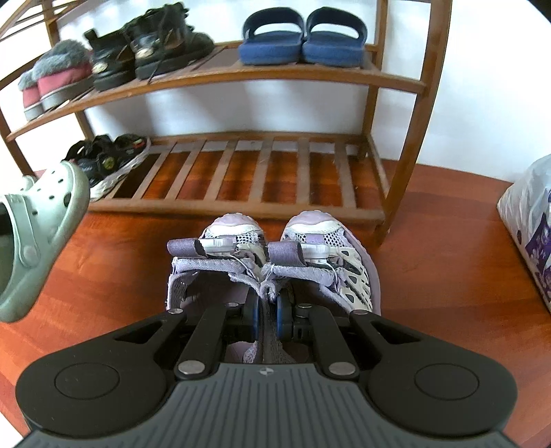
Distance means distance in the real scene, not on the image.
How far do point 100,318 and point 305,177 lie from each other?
0.395 meters

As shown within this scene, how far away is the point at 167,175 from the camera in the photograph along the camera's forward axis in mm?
512

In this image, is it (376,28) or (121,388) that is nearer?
(121,388)

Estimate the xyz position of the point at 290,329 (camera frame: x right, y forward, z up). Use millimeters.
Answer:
(8, 82, -34)

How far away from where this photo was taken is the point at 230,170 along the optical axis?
1.656 feet

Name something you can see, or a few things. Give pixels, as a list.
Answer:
- white plastic bag (530, 221)

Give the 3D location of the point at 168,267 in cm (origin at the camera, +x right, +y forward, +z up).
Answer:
(-15.3, 36.8, -5.8)

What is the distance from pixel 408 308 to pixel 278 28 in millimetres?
482

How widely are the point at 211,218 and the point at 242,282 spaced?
32.1 centimetres

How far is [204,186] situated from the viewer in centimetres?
47.8

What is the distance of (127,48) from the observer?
9.01 inches

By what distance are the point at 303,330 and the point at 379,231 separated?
324mm

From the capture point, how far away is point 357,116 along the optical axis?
0.449 meters

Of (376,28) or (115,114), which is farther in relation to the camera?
(115,114)

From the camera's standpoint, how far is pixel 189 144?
53.6 cm

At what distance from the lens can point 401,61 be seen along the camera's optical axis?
337 millimetres

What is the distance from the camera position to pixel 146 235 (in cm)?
40.9

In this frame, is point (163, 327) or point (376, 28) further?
point (376, 28)
